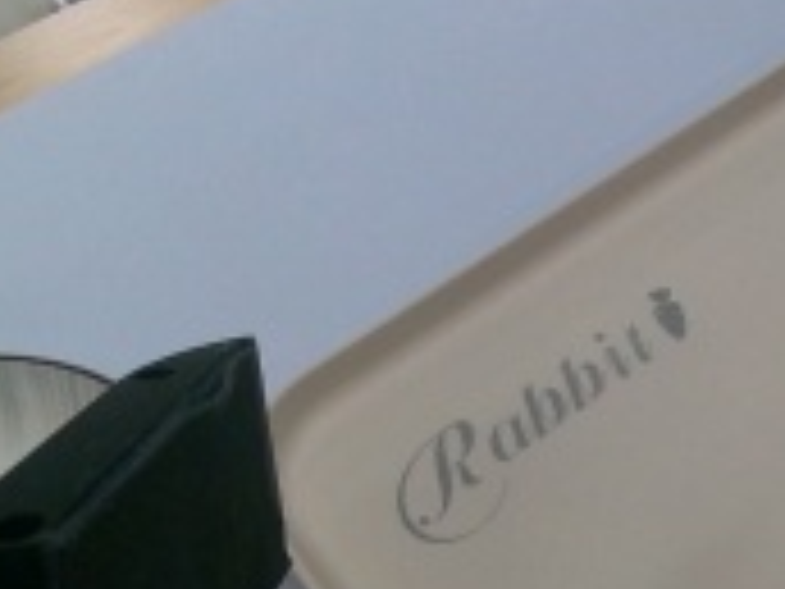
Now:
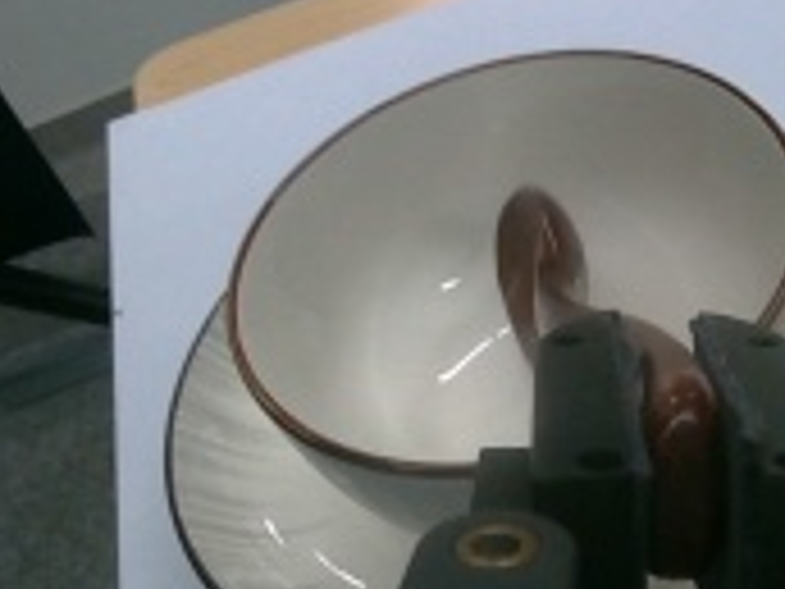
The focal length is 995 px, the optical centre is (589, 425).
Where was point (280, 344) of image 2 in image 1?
out of view
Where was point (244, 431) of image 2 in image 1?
out of view
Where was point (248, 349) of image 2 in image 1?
out of view
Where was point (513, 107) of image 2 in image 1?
out of view
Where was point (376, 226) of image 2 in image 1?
out of view
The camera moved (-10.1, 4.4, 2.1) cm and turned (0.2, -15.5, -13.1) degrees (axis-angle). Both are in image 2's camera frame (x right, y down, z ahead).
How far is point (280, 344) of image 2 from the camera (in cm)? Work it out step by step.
Match in image 1: out of view, so can't triangulate
Depth by eye ≈ 20.7 cm
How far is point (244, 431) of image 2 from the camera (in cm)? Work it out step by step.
Match in image 1: out of view, so can't triangulate
Depth by eye ≈ 23.4 cm
